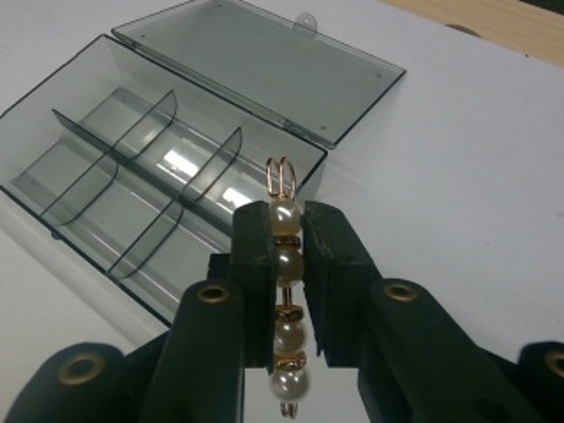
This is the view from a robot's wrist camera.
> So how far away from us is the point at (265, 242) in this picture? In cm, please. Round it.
approx. 8 cm
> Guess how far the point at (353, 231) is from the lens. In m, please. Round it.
approx. 0.09 m
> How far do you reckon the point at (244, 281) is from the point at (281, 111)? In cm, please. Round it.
approx. 22 cm
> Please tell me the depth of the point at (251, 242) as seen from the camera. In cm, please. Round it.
approx. 8 cm
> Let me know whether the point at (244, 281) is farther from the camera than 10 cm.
no
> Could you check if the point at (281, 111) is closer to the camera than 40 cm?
yes
